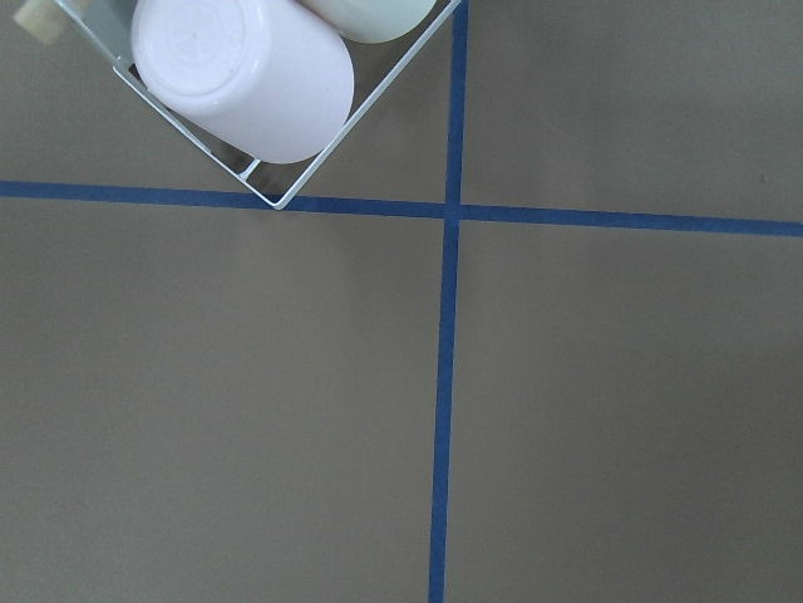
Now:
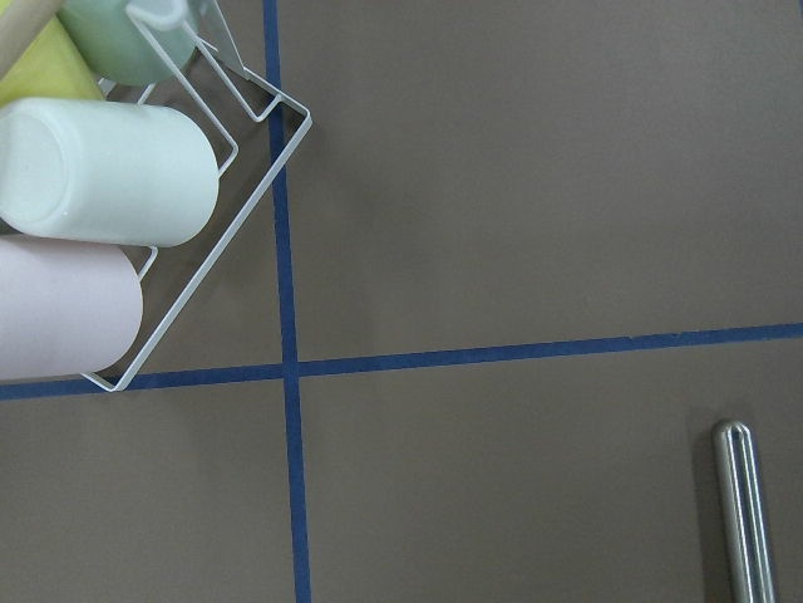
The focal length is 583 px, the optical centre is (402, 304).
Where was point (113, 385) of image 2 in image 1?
[273, 202]
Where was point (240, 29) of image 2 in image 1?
out of view
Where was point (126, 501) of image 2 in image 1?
[275, 321]
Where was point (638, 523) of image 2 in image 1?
[780, 409]
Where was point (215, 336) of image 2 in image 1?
[379, 166]
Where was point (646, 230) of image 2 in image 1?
out of view
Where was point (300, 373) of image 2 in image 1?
[461, 216]
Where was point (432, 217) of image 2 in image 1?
[616, 71]
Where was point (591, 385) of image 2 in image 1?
[755, 266]
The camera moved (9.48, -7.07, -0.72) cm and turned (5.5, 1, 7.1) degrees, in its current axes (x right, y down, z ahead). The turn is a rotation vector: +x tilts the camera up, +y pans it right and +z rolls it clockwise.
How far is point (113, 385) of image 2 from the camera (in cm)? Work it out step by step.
In image 1: (273, 202)
Lens distortion: small
Corrected for the turn = (273, 202) rotated by (-5.5, -1, -7.1) degrees = (256, 276)
Parallax in x = 256 - 113 = 143 px
Pixels from centre = 256 - 402 = -146 px
Depth = (focal length * move right - pixels from centre * move ahead) / parallax = (583 * 9.48 - (-146) * (-0.72)) / 143 = (5526.84 - 105.12) / 143 = 5421.72 / 143 = 37.9 cm
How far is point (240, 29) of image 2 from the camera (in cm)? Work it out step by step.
In image 1: out of view, so can't triangulate
Depth by eye: about 41.4 cm
